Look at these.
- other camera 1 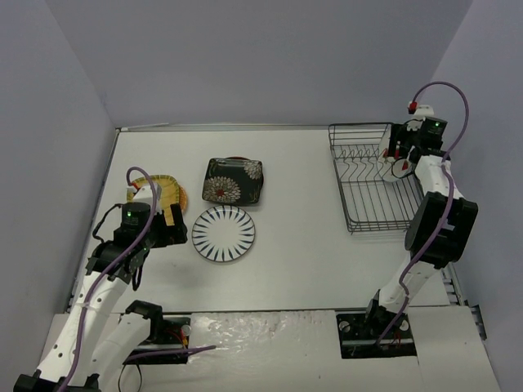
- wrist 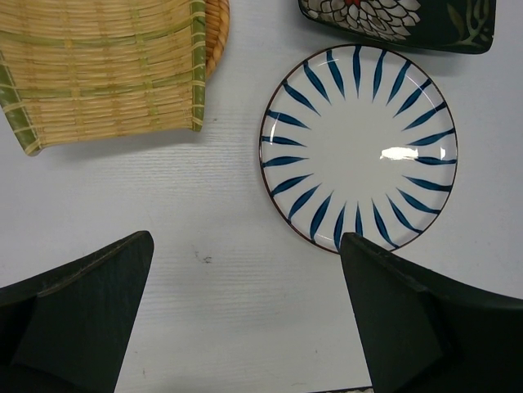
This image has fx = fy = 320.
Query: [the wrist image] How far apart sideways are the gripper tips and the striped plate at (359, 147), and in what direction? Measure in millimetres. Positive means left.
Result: -105
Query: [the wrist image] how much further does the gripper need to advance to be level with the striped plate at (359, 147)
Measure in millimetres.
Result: 161
